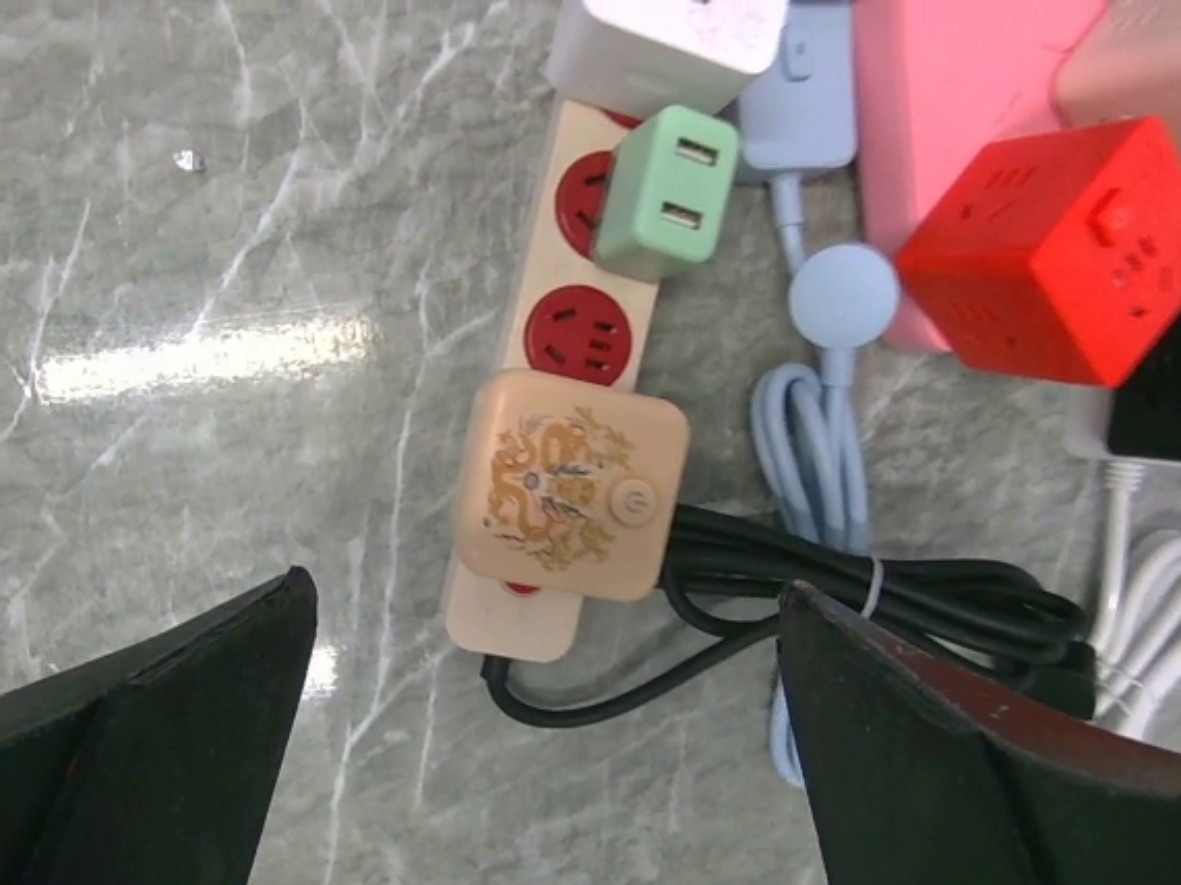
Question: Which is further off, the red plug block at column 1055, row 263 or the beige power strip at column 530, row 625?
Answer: beige power strip

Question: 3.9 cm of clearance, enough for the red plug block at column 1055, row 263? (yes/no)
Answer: No.

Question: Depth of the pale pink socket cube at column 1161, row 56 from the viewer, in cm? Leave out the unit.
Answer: 24.6

